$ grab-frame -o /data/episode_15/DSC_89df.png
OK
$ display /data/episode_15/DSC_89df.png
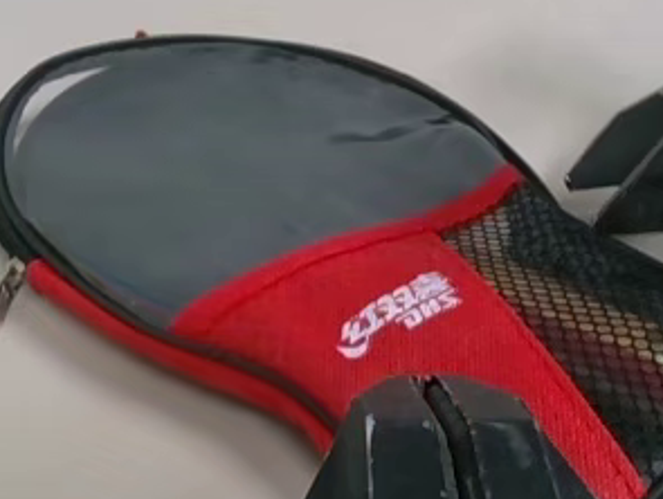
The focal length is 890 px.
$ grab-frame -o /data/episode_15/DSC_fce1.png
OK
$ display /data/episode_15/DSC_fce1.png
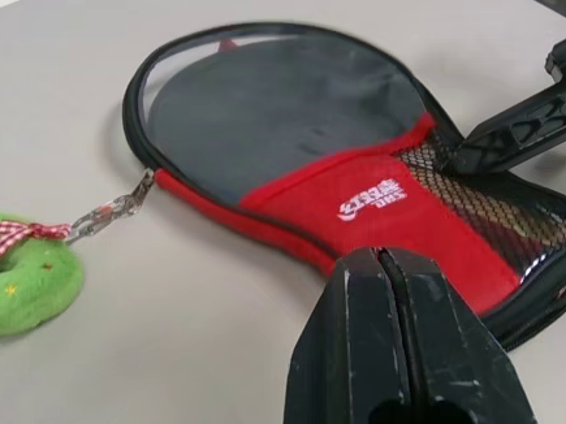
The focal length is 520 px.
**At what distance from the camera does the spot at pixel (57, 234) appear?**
~24.8 cm

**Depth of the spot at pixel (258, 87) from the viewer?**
~33.4 cm

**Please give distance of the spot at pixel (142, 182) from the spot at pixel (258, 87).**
~10.1 cm

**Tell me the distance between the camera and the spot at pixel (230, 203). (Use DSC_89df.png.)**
~29.1 cm

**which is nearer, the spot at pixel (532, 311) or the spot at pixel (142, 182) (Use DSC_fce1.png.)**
The spot at pixel (532, 311)

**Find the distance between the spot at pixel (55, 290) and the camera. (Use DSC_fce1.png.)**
~22.7 cm

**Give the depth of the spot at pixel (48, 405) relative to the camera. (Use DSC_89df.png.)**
~24.1 cm

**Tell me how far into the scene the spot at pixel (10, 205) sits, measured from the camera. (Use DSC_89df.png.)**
~29.2 cm

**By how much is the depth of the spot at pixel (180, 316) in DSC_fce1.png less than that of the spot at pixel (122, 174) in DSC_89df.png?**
8.3 cm

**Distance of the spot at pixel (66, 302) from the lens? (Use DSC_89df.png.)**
~26.5 cm

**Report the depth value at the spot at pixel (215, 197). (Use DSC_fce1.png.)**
~25.9 cm

